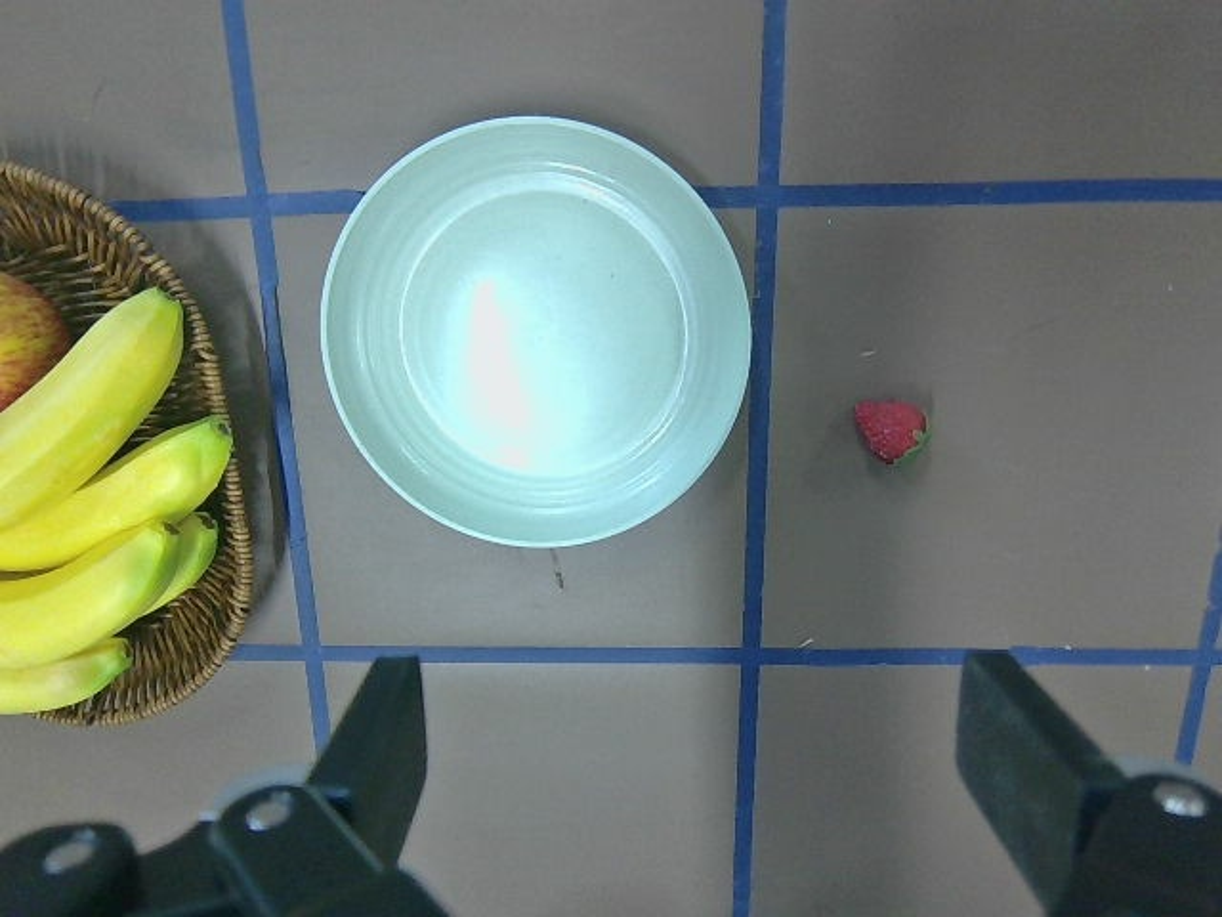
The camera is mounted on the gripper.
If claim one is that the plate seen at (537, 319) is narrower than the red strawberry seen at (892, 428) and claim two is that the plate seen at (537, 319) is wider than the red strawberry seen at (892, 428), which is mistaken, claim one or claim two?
claim one
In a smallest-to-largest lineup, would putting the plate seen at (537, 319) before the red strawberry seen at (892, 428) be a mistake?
yes
